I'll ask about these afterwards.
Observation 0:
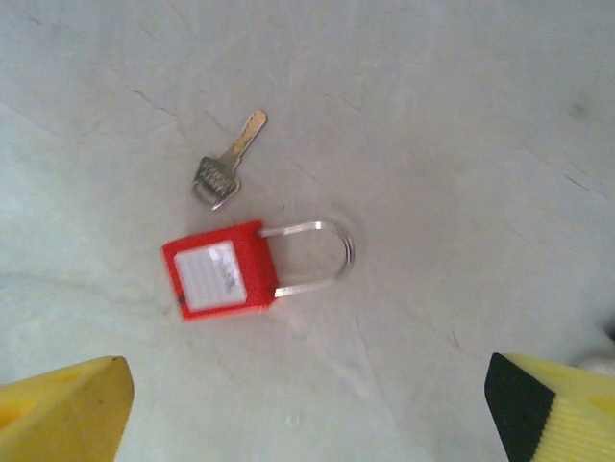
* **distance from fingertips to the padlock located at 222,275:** 8 cm
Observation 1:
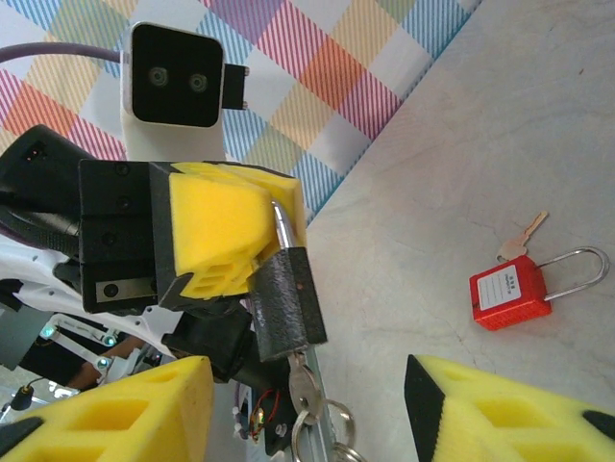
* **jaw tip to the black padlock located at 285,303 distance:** 2 cm
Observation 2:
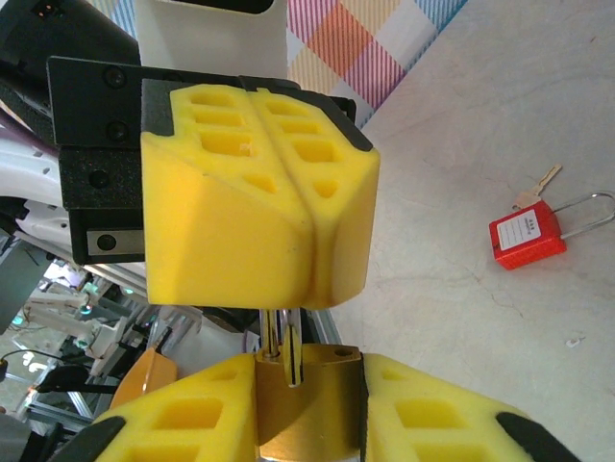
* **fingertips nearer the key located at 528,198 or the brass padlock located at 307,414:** the brass padlock
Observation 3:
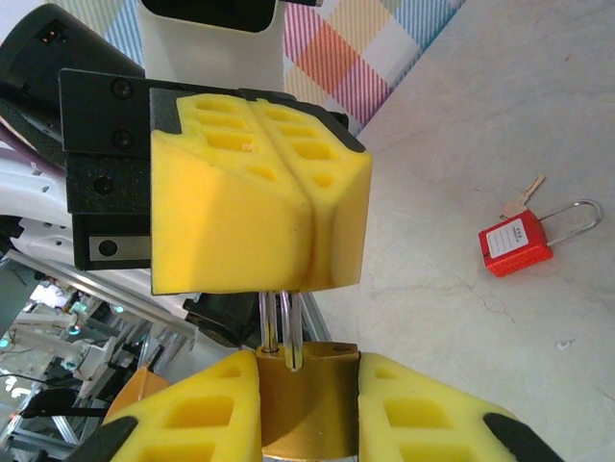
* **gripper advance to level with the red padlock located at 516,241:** 19 cm
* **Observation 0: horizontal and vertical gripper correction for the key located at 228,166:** left: 4 cm; up: 2 cm
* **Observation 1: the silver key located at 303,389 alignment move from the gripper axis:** left: 0 cm; down: 2 cm
